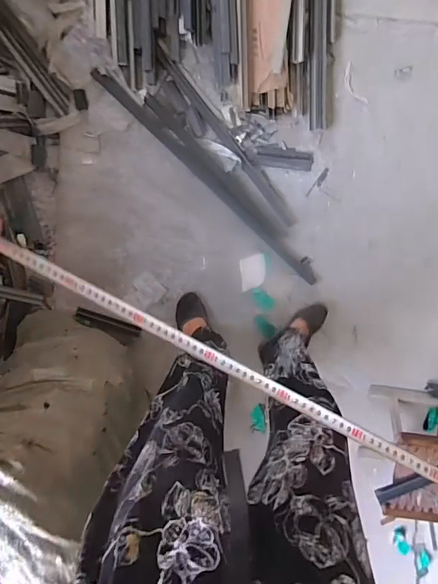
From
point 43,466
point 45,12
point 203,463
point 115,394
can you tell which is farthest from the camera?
point 45,12

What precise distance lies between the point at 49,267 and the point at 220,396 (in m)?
0.580

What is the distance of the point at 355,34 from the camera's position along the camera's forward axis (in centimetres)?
108.5

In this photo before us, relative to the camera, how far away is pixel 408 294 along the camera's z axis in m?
1.296

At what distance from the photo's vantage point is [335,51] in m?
1.089

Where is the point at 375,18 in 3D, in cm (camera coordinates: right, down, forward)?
(47.3, -82.8, 107.8)

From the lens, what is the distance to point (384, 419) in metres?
1.319

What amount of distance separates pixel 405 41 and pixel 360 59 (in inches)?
6.14

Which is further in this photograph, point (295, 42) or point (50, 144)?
point (50, 144)

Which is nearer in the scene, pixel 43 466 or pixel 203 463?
pixel 203 463

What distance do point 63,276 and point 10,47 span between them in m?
0.951

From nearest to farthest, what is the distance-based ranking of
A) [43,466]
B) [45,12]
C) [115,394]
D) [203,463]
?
[203,463] < [43,466] < [115,394] < [45,12]

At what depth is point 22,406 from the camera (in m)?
0.868

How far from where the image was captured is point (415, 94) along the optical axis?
114.9 centimetres

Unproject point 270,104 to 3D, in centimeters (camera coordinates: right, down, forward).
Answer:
(15.0, -54.7, 108.9)

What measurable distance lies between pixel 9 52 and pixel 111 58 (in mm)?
281

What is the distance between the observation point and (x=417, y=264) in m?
1.281

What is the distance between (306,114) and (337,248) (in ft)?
1.405

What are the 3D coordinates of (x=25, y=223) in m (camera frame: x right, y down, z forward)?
(-0.568, -0.210, 1.211)

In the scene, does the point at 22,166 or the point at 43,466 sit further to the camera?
the point at 22,166

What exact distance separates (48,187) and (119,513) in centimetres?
94.5

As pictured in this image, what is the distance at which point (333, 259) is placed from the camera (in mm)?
1256

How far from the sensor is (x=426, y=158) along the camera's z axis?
47.29 inches
